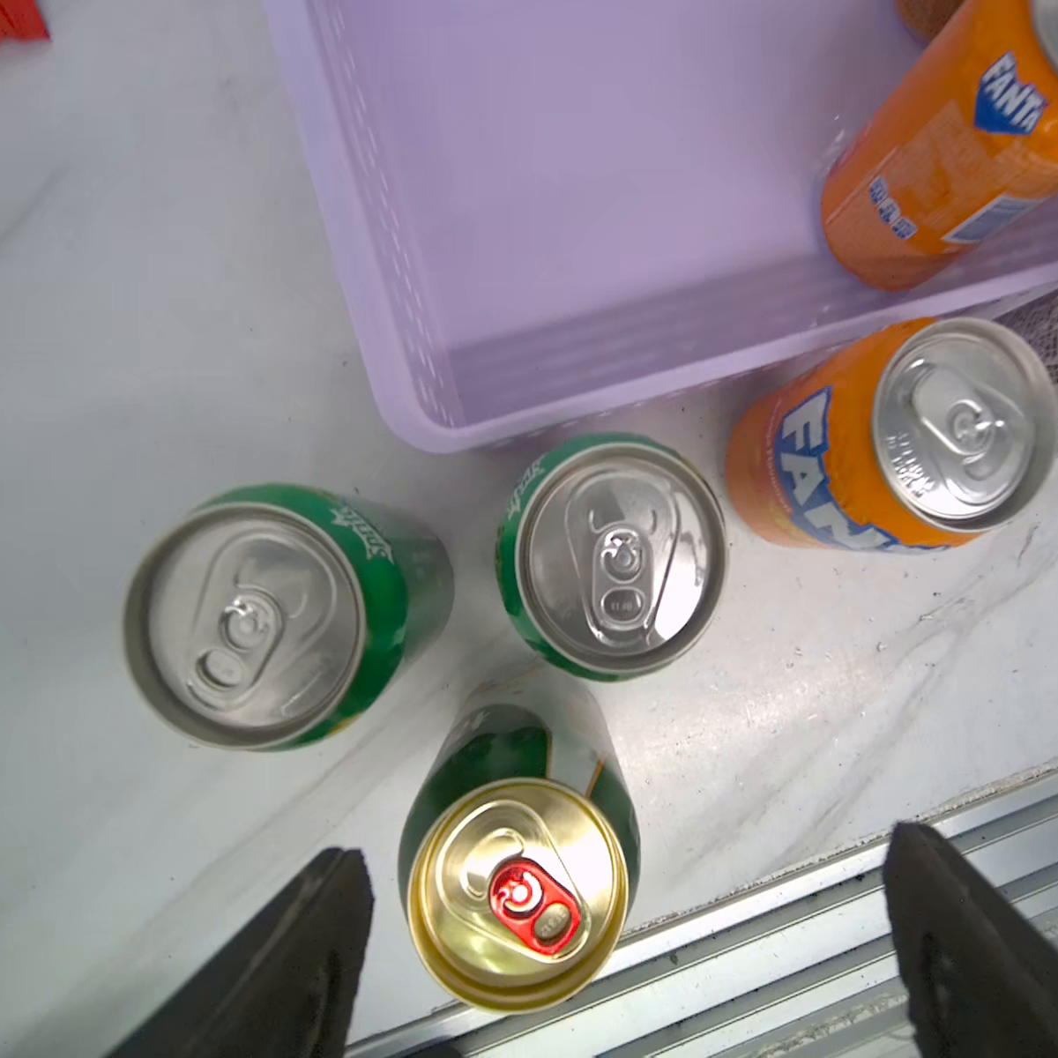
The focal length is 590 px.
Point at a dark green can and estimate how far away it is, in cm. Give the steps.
Position in the image: (290, 597)
Edge pixels: (186, 520), (375, 699)
Apparent size = √((375 − 186)² + (699 − 520)²) = 260 px
Real size ≈ 6.0 cm
Depth = focal length × real size ÷ apparent size = 590 × 6.0 ÷ 260 = 13.6 cm
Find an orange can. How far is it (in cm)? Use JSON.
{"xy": [895, 453], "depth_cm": 15.7}
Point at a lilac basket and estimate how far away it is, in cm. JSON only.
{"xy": [566, 163], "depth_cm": 25.3}
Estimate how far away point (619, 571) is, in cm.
15.0
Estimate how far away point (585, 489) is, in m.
0.150
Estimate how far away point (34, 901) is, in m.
0.235
